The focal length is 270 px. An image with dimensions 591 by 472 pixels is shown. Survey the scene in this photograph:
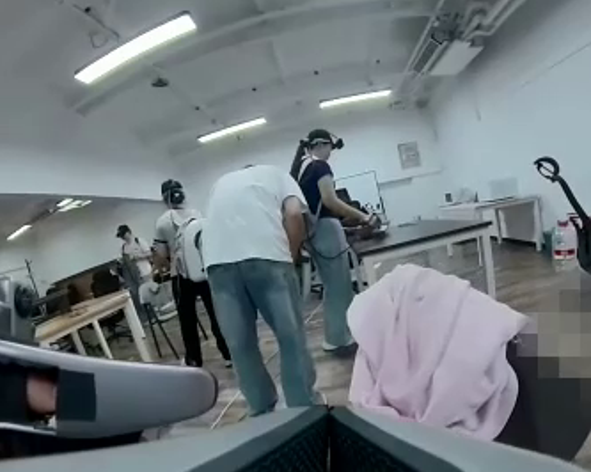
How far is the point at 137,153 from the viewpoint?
449.5 centimetres

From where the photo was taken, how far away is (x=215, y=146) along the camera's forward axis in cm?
537.4

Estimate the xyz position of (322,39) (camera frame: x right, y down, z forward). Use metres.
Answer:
(0.286, -2.663, 3.295)

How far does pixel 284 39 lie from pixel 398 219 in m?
3.714

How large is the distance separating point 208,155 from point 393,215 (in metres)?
3.906

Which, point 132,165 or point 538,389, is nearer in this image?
point 538,389

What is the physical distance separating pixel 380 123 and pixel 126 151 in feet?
15.212

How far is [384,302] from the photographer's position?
0.294 m

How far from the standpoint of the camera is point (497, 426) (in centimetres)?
19.4

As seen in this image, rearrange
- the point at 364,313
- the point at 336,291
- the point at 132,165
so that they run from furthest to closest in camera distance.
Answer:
the point at 132,165 > the point at 336,291 > the point at 364,313

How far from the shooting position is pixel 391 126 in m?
5.090

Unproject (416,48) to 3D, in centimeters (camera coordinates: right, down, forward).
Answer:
(145.9, -247.9, 296.9)

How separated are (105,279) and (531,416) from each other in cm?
458.8

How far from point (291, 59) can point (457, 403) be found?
14.433 ft

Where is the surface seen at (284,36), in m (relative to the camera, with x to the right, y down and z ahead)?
(-0.195, -2.543, 3.114)

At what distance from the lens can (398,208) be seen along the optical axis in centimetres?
518.0

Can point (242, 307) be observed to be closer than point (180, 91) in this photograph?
Yes

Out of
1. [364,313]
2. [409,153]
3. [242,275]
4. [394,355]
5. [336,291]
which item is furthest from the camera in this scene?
[409,153]

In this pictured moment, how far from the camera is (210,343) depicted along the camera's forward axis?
2.582m

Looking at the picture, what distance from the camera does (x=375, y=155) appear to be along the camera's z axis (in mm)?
5142

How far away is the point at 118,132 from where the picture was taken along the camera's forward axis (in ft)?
13.191

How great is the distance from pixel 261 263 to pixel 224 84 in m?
3.805

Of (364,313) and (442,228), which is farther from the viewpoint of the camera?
(442,228)
